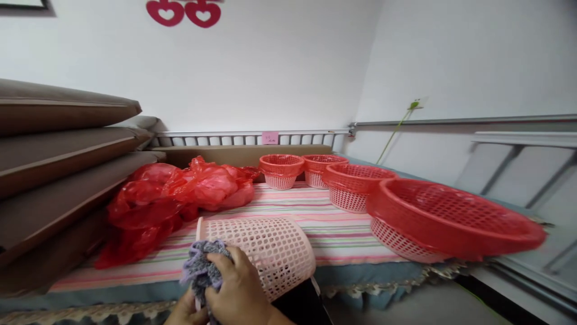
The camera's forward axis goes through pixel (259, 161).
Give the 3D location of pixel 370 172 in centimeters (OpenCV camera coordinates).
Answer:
(63.8, 8.3, 81.0)

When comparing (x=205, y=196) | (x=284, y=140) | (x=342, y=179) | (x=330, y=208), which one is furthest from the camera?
(x=284, y=140)

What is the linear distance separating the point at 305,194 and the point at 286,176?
0.241m

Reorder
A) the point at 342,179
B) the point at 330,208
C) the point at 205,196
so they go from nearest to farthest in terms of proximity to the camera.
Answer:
the point at 205,196, the point at 342,179, the point at 330,208

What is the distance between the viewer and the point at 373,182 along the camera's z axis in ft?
1.994

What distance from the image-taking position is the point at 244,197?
79.1 centimetres

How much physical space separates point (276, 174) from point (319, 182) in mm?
344

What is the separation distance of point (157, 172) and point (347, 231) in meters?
0.858

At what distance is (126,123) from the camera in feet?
3.197

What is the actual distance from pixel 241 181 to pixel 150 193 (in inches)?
16.86

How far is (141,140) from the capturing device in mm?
765

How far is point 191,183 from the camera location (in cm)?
50.3

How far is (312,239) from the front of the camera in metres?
0.547

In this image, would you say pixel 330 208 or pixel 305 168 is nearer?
pixel 330 208

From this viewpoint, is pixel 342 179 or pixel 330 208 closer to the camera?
pixel 342 179

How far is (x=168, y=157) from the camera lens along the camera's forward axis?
143.4 centimetres

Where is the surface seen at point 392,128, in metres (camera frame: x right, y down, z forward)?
(1.191, -0.385, 1.264)

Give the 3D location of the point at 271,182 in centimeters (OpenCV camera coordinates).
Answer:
(8.2, 19.5, 99.2)

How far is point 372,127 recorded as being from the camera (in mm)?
1289

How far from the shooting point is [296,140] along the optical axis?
129.3 cm

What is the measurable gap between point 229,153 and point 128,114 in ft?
2.375

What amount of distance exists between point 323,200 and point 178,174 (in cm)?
80.6
